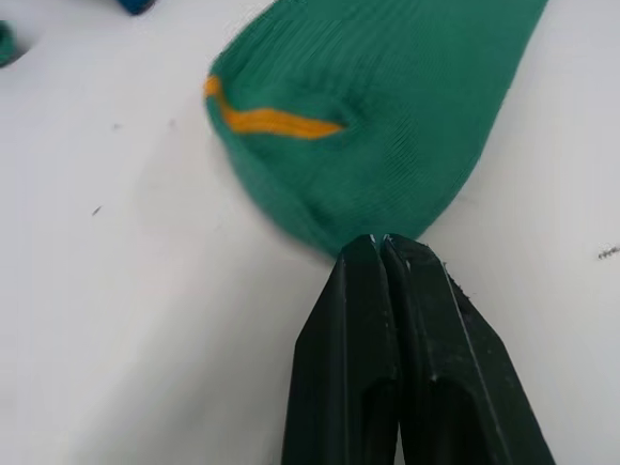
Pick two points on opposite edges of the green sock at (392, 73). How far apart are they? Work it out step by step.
Actual size: about 7.3 cm
Edges: (266, 12), (492, 122)
Size in the image = sqrt((492 - 266)^2 + (122 - 12)^2) = 251 px
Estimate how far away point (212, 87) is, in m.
0.112
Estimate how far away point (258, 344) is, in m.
0.093
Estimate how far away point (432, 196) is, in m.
0.104
